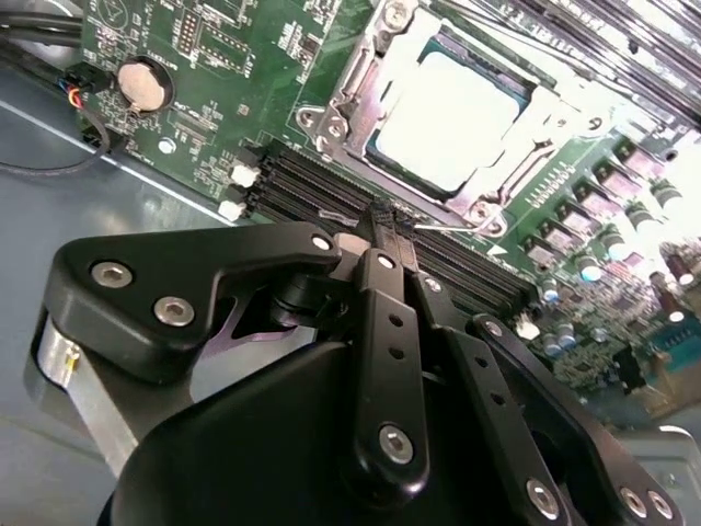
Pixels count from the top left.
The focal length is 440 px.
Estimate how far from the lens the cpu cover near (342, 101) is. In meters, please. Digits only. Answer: 0.165
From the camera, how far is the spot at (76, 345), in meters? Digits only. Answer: 0.069
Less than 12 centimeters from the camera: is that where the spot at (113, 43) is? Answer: no
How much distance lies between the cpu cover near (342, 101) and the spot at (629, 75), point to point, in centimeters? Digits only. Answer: 9.9
